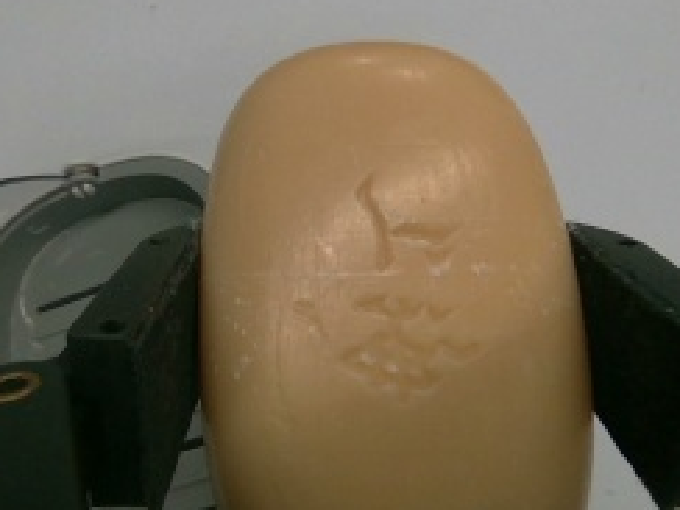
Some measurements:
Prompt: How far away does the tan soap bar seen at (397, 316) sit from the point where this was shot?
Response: Roughly 78 mm.

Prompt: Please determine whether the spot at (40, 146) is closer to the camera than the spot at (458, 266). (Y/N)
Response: N.

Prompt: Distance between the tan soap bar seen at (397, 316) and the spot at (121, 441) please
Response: Roughly 36 mm.

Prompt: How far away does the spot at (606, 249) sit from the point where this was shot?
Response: Roughly 89 mm.

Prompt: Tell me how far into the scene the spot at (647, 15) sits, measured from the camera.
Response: Roughly 277 mm.

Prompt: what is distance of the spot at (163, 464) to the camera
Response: Roughly 76 mm.

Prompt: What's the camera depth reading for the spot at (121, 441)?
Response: Roughly 69 mm.

